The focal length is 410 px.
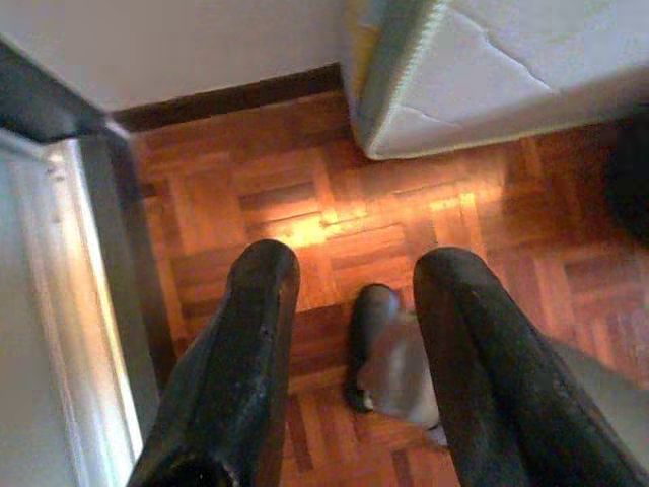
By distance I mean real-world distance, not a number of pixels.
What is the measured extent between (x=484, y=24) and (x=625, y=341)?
645 millimetres

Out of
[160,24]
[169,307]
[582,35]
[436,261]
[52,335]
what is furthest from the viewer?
[169,307]

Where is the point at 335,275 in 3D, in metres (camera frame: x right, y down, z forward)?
(0.009, 0.050, 0.651)

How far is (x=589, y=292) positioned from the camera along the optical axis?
66.8 centimetres

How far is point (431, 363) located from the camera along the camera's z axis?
98 mm

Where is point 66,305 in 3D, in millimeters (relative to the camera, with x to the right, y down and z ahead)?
(-335, 78, 512)

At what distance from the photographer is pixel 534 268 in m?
0.66

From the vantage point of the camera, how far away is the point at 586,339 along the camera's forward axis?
66.7 cm

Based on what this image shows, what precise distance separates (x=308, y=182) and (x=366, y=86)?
240mm

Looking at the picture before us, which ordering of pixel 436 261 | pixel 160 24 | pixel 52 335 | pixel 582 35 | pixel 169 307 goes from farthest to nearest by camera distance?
pixel 169 307
pixel 52 335
pixel 160 24
pixel 582 35
pixel 436 261

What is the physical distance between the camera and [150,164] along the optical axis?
64.8 centimetres

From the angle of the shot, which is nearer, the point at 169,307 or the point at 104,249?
the point at 104,249

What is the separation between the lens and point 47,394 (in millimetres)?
451

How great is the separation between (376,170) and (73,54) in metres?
0.42

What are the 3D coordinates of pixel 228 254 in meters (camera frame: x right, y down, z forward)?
(-0.162, 0.016, 0.653)

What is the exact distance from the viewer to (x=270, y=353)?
0.206 feet

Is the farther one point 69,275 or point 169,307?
point 169,307

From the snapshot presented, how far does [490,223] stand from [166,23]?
0.53m

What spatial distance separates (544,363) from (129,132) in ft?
2.27

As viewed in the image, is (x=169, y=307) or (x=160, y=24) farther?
(x=169, y=307)

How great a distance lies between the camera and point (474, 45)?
28.6 cm

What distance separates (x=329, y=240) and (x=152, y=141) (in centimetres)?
32.5

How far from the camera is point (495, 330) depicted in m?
0.07
